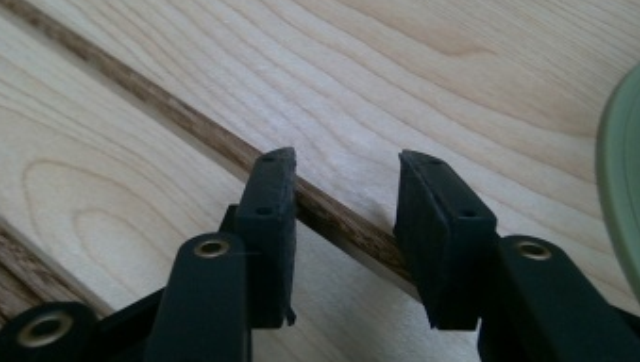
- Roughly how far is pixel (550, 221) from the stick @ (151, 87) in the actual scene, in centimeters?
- Around 12.5 centimeters, point to point.
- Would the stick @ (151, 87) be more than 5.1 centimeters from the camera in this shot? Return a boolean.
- True
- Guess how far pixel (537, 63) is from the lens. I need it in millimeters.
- Roughly 145 millimeters from the viewpoint.
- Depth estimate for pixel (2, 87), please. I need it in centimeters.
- Around 12.1 centimeters.
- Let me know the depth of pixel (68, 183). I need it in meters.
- 0.110 meters.
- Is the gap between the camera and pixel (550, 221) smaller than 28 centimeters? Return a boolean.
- True
